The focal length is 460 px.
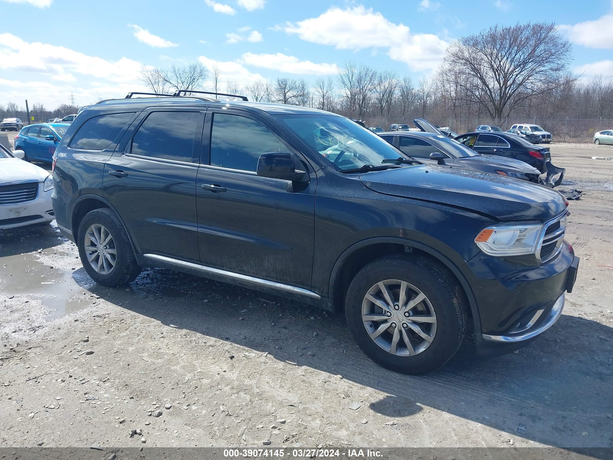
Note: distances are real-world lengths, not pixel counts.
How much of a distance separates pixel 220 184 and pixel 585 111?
7011 cm

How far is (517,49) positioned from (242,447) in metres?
58.6

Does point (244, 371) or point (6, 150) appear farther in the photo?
point (6, 150)

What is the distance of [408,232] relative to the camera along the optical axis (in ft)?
10.3

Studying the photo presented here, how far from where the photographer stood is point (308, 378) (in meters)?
3.32

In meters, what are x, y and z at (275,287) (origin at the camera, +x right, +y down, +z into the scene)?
(-0.26, 0.47, 3.83)

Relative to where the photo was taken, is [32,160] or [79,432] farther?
[32,160]

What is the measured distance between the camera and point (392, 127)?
44.8 meters

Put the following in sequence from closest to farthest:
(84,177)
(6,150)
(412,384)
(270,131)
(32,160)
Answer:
(412,384)
(270,131)
(84,177)
(6,150)
(32,160)

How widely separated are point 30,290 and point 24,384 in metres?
2.18

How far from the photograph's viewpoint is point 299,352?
3.70 meters

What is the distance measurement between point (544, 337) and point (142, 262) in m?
3.85

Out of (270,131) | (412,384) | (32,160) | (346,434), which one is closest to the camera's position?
(346,434)

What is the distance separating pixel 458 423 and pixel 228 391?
1501 millimetres

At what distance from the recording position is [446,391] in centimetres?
317

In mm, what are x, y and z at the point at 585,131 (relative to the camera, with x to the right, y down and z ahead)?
(27983, -9862, 46219)

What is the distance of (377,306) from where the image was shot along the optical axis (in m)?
3.35

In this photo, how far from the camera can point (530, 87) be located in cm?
5288

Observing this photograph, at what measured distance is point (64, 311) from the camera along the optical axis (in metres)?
4.51

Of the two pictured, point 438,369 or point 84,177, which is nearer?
point 438,369

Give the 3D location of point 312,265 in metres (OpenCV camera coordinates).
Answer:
(0.05, 0.27, 3.60)

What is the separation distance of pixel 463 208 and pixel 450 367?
1.27 metres

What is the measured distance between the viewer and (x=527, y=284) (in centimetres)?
294
